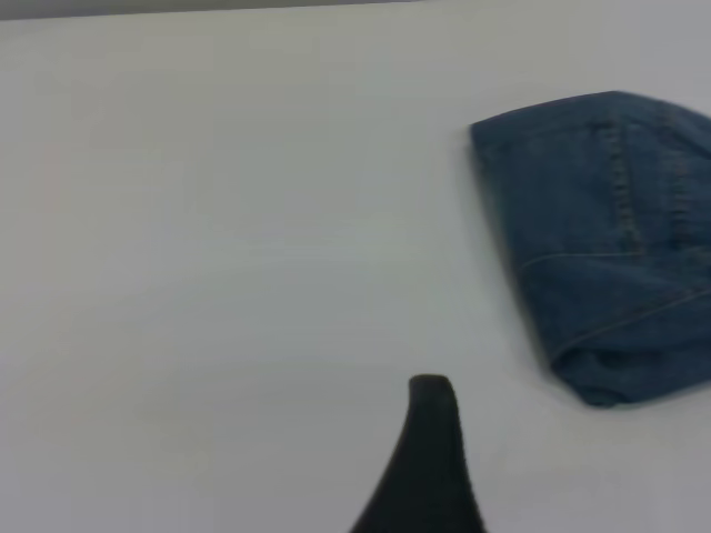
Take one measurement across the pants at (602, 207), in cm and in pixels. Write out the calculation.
Physical size ≈ 25.8 cm
Opposite edges: (584, 96), (635, 402)
Size in pixels = √((635 - 584)² + (402 - 96)²) = 310 px
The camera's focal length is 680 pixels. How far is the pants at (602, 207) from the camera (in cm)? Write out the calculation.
Distance = focal length × physical size / size in pixels = 680 × 25.8 / 310 = 56.6 cm
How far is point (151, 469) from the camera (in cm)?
46.4
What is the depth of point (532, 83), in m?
0.70
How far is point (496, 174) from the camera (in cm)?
57.4
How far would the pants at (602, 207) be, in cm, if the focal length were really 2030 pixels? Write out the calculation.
Distance = focal length × physical size / size in pixels = 2030 × 25.8 / 310 = 168.9 cm
